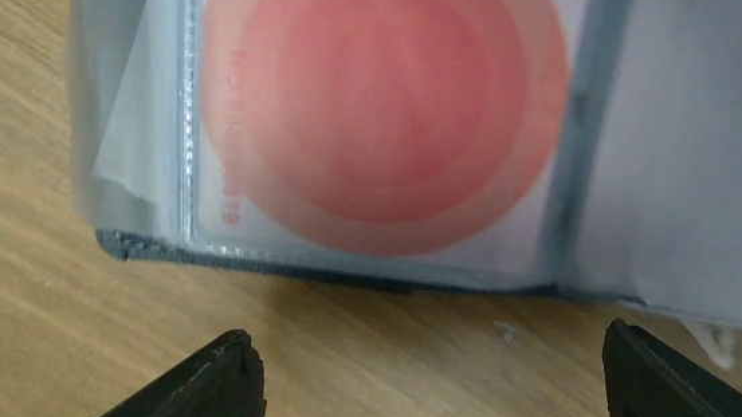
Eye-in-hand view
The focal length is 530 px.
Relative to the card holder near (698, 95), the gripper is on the left.
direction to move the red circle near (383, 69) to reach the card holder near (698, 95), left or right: right
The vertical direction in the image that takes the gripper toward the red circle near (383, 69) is up.
